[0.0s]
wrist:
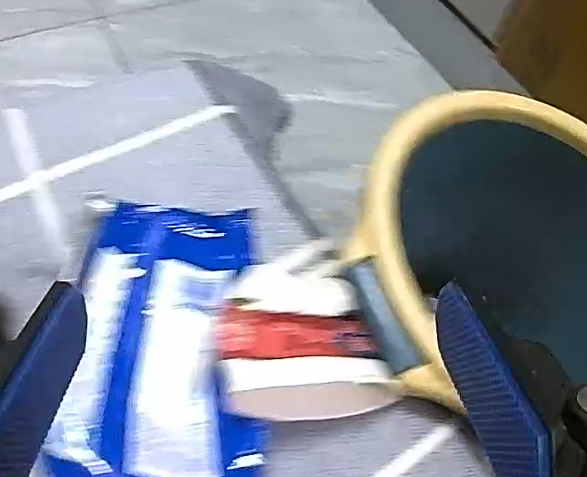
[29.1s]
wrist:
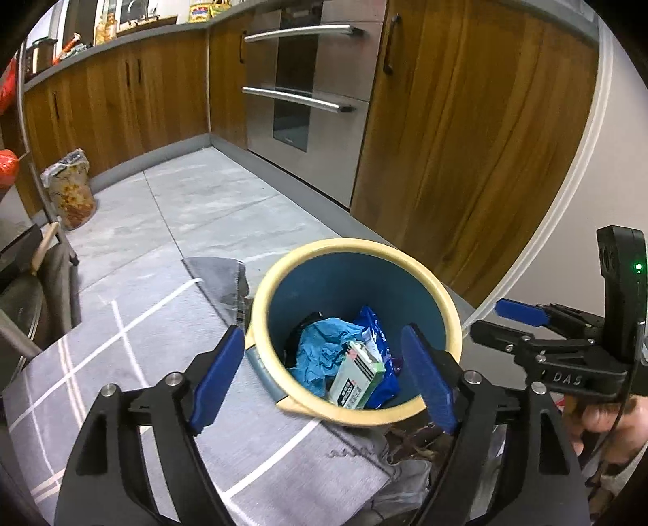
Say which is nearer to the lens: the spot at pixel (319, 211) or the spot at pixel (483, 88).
The spot at pixel (483, 88)
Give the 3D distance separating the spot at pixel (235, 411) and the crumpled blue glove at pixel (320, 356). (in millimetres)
195mm
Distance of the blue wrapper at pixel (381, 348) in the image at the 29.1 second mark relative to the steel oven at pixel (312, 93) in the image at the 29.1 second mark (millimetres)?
654mm
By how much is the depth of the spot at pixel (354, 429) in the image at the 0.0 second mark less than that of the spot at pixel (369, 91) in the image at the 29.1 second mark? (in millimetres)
183mm
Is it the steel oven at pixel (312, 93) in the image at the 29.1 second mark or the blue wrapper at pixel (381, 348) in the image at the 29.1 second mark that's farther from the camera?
The steel oven
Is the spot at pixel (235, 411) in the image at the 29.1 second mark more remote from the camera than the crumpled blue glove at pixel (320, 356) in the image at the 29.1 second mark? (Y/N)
N
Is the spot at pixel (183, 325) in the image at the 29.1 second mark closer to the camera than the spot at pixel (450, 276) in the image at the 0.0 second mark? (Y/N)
Y
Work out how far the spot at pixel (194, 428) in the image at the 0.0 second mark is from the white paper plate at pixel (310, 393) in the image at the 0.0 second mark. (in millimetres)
53mm
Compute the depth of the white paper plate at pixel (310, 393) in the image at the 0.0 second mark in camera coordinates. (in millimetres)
242mm
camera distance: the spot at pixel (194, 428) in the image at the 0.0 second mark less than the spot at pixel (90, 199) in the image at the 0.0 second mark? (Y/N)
Y
